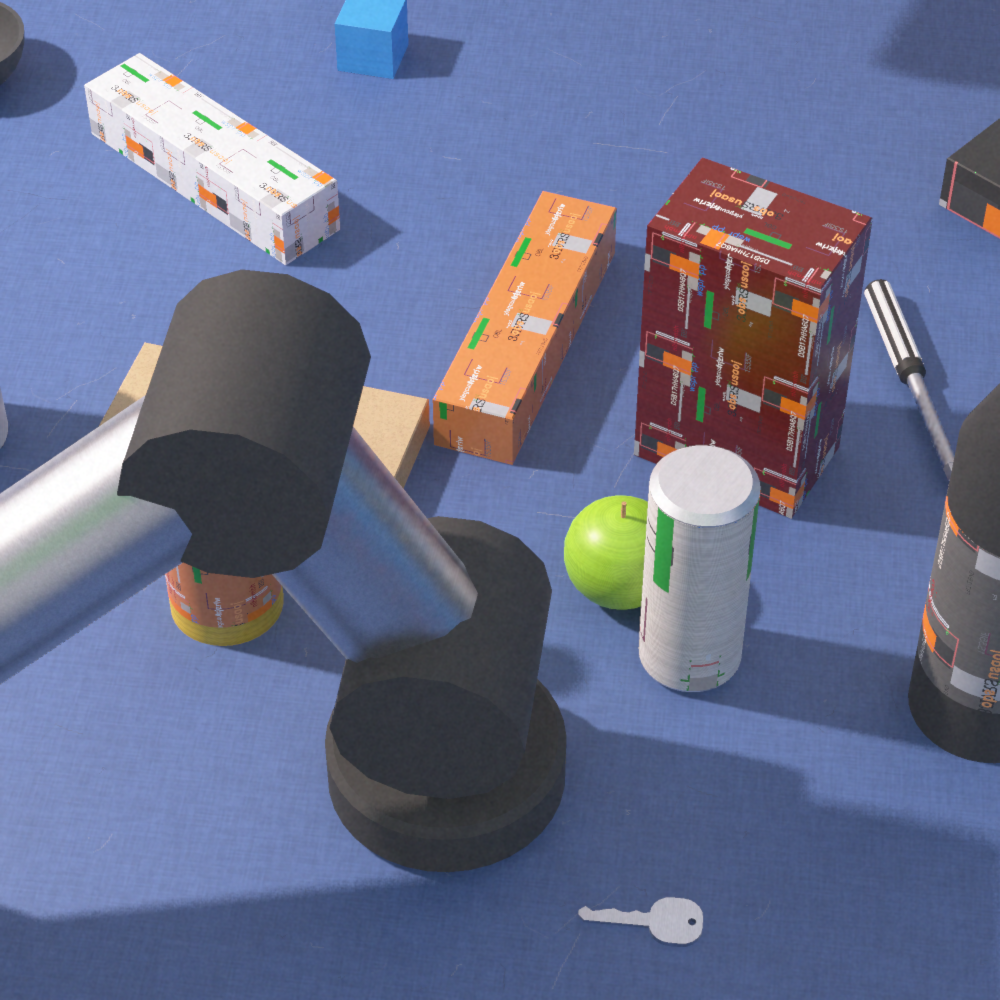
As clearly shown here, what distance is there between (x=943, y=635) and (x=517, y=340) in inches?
12.73

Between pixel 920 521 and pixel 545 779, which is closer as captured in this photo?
pixel 545 779

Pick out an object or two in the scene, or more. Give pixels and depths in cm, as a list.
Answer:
- key (659, 920): 115.5 cm
- box (749, 327): 125.1 cm

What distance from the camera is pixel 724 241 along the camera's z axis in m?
1.232

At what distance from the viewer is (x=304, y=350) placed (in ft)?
3.365

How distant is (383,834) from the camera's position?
3.813ft

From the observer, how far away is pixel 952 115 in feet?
5.153

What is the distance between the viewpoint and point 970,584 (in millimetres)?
1138

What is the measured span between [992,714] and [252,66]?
0.696 meters

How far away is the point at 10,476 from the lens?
1.355 metres

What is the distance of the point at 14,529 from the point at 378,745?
0.202 meters

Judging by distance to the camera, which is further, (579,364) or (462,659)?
(579,364)

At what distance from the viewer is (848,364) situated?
4.316ft

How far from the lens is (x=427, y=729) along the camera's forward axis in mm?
1107

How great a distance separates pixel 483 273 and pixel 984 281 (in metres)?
0.300

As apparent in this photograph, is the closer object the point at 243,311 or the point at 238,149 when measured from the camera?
the point at 243,311

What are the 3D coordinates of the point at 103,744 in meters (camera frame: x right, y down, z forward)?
(-0.199, 0.123, 1.229)

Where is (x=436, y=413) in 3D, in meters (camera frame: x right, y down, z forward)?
(-0.035, -0.048, 1.350)
